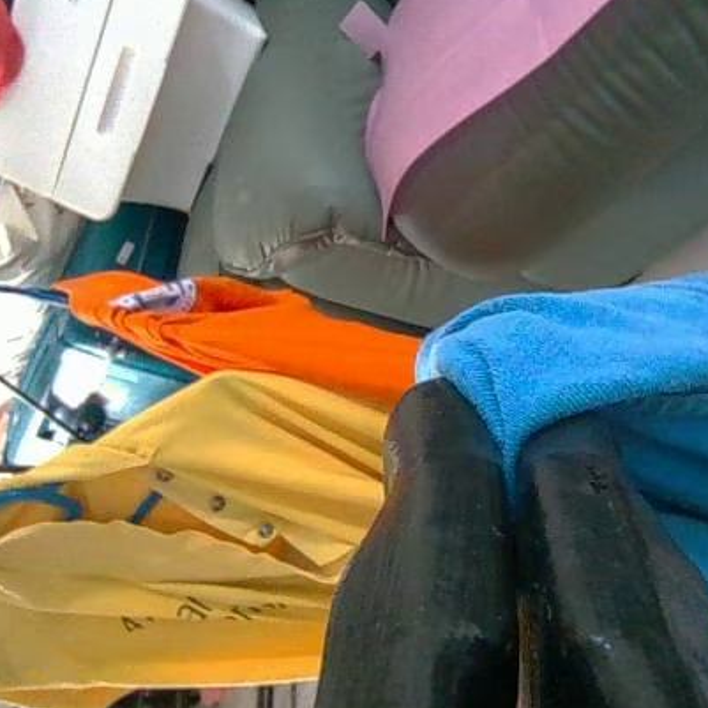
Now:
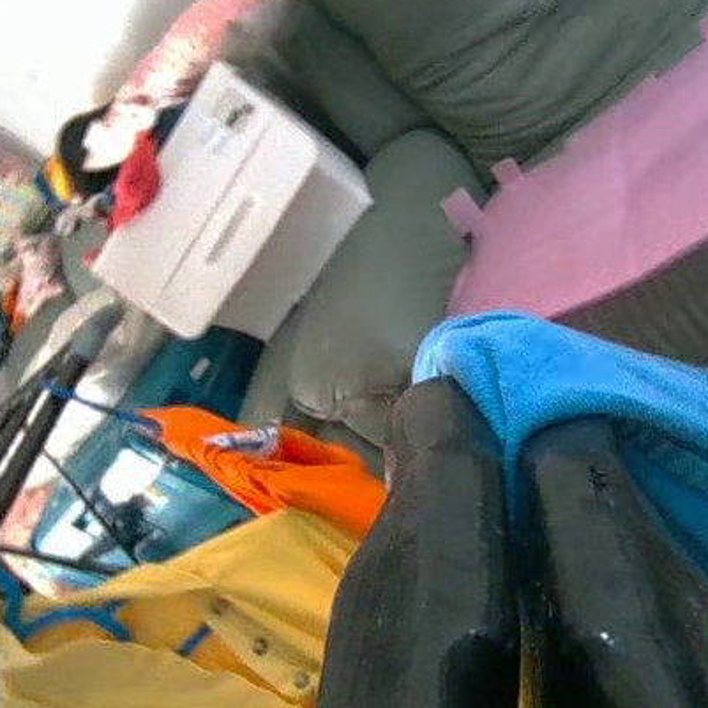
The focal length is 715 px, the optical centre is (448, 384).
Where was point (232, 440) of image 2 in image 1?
[138, 299]
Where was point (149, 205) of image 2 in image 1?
[16, 75]
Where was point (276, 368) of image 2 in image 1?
[201, 234]
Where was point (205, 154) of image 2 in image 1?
[64, 3]
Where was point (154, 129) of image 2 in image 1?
out of view
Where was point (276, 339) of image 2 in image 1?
[196, 206]
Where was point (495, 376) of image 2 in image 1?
moved
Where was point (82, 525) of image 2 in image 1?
[47, 434]
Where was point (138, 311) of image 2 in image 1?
[41, 200]
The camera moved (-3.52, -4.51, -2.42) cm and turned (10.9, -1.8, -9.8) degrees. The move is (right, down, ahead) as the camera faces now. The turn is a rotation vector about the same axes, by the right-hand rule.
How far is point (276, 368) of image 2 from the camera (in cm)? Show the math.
In image 1: (201, 234)
Lens distortion: small
Corrected for the turn = (201, 234) rotated by (-10.9, 1.8, 9.8) degrees = (249, 336)
Shift in y = 336 - 368 = -32 px
Pixels from centre = 336 - 384 = -48 px
Depth = (focal length * move down - pixels from centre * move ahead) / shift = (715 * (-4.51) - (-48) * (-2.42)) / (-32) = (-3224.65 - 116.16) / (-32) = -3340.81 / (-32) = 104.4 cm
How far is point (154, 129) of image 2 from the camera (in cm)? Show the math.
In image 1: out of view, so can't triangulate
Depth ≈ 98.7 cm
